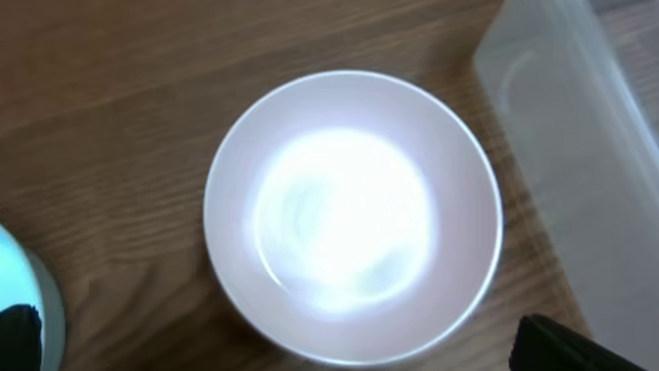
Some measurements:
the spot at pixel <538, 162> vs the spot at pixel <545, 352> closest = the spot at pixel <545, 352>
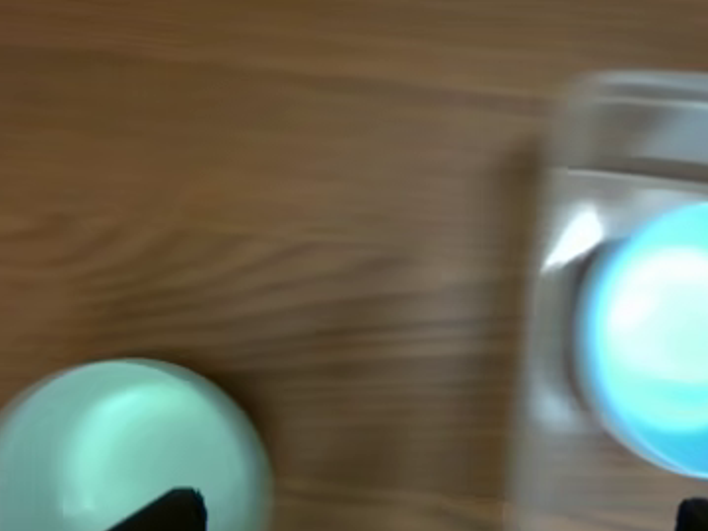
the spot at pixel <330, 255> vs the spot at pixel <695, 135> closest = the spot at pixel <695, 135>
